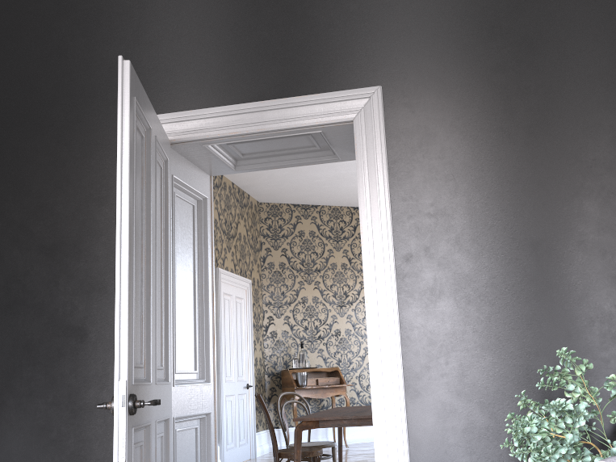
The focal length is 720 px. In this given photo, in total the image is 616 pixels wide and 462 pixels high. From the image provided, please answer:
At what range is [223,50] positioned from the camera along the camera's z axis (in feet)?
13.2

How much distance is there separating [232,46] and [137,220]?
1.38 meters

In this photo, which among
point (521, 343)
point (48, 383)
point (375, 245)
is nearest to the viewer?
point (521, 343)

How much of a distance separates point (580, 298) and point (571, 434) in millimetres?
1160

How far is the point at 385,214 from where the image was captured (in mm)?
3599

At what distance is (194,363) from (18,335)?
967mm

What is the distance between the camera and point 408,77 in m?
3.74

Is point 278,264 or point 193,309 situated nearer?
point 193,309

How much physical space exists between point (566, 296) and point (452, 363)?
623mm

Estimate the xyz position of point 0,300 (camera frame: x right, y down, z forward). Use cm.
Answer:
(-170, 38, 405)

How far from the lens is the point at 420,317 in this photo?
3.49 m

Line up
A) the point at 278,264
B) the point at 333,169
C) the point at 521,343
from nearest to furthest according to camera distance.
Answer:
the point at 521,343, the point at 333,169, the point at 278,264

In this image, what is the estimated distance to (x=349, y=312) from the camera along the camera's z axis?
39.1 feet

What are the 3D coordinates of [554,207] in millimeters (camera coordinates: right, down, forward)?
(1198, -112, 3438)

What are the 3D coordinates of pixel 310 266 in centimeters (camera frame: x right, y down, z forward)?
(4, 58, 1184)

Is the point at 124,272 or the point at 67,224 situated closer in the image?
the point at 124,272

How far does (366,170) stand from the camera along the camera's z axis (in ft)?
12.1

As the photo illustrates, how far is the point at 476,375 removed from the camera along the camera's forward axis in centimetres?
338

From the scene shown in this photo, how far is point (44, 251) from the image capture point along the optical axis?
4.05 metres

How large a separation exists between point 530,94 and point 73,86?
257cm

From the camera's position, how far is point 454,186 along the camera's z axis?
357cm

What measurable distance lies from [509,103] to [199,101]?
168 centimetres

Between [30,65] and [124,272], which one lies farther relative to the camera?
[30,65]
